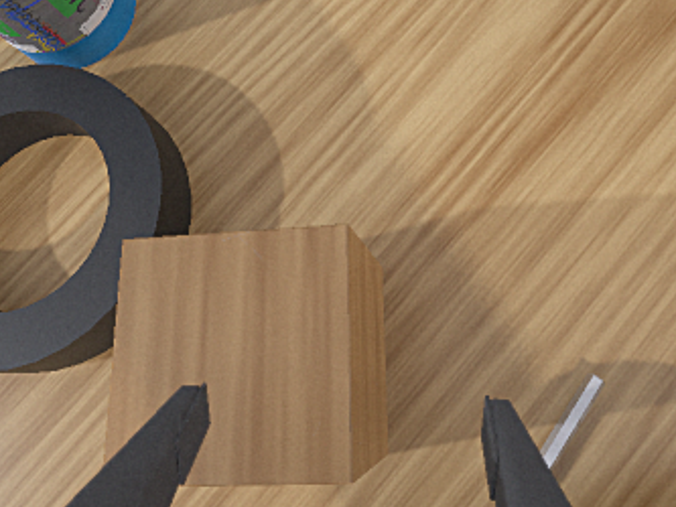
The estimated depth of the cube seen at (256, 351) from the camera is 16 centimetres.
Measured from the camera, the point at (662, 291) is 20 centimetres away.
The range from the camera to the point at (283, 398) is 15 centimetres.
The estimated depth of the point at (15, 410) from the camera is 24 centimetres.
The distance from the camera to the point at (147, 193) comes out to 22 centimetres.
As the crow flies, the cube seen at (256, 351) to the point at (15, 410) is 13 centimetres.
